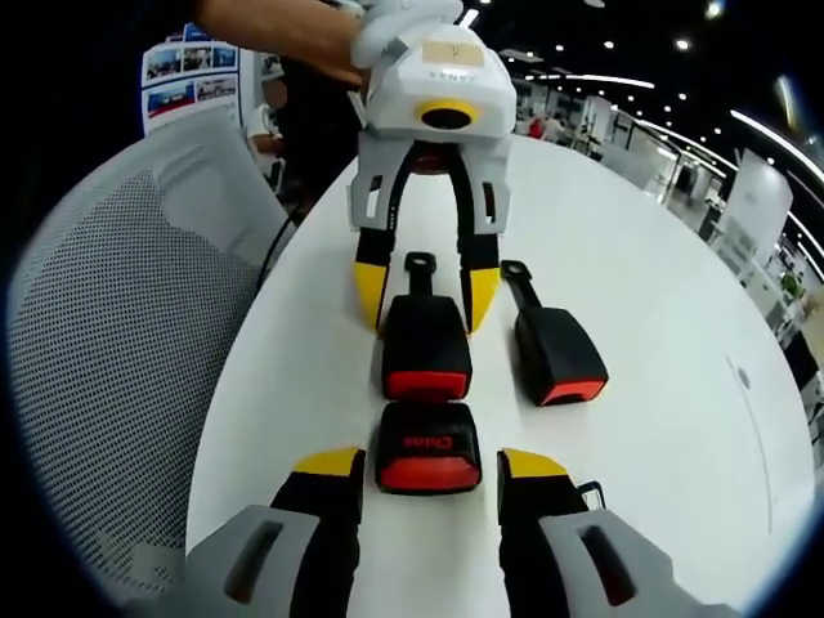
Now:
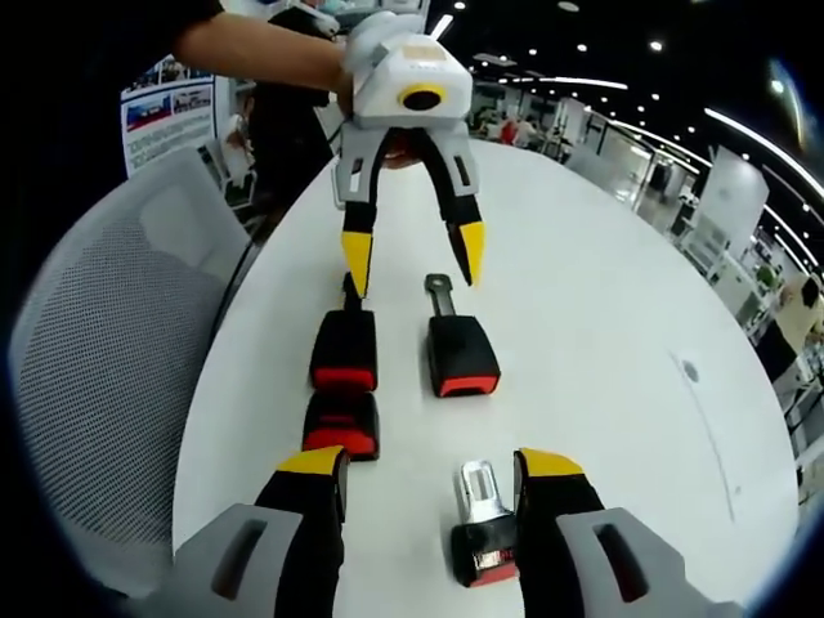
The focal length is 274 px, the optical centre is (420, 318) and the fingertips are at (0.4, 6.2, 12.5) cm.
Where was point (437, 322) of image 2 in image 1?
[528, 314]
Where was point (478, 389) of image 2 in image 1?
[579, 396]
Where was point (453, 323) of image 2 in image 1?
[547, 317]
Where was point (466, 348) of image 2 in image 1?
[568, 347]
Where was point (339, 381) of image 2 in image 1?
[420, 389]
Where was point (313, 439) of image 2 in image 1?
[400, 466]
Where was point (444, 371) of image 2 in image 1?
[550, 375]
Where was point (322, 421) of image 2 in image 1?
[408, 445]
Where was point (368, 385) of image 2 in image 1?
[457, 393]
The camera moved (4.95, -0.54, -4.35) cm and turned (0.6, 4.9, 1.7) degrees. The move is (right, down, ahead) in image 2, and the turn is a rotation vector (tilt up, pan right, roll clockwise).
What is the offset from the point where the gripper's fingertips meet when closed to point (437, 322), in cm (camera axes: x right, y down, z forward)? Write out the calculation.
Same point in image 1: (528, 314)
Lens distortion: too large to triangulate
Depth by eye ≈ 23.6 cm
Right of the camera = (x − centre x) × depth ÷ focal length = (437 − 420) × 23.6 ÷ 274 = 1.5 cm
Down from the camera = (y − centre y) × depth ÷ focal length = (322 − 318) × 23.6 ÷ 274 = 0.3 cm
From the fingertips = (right, down, depth) − fingertips = (1.5, 0.3, 23.6) − (0.4, 6.2, 12.5) = (1.1, -5.9, 11.1) cm
Between the fingers? no
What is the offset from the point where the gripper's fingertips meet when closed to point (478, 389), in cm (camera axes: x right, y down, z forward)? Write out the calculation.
Same point in image 1: (579, 396)
Lens distortion: too large to triangulate
Depth by eye ≈ 21.1 cm
Right of the camera ≈ 4.7 cm
Down from the camera ≈ 5.7 cm
From the fingertips = (right, down, depth) − fingertips = (4.7, 5.7, 21.1) − (0.4, 6.2, 12.5) = (4.3, -0.5, 8.6) cm
Between the fingers? no
